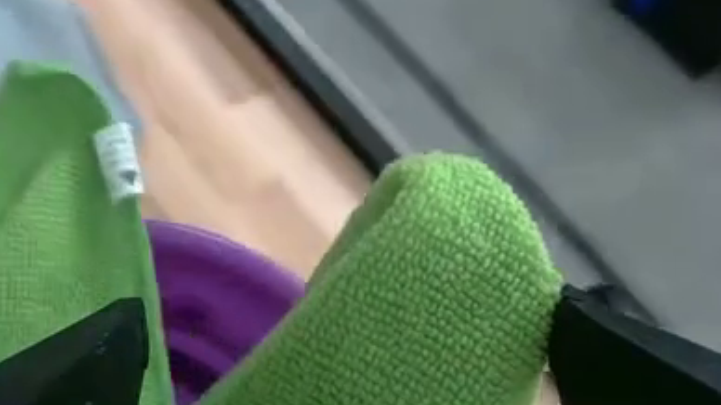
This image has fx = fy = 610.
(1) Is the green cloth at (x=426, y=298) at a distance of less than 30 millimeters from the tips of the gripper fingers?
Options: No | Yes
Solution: Yes
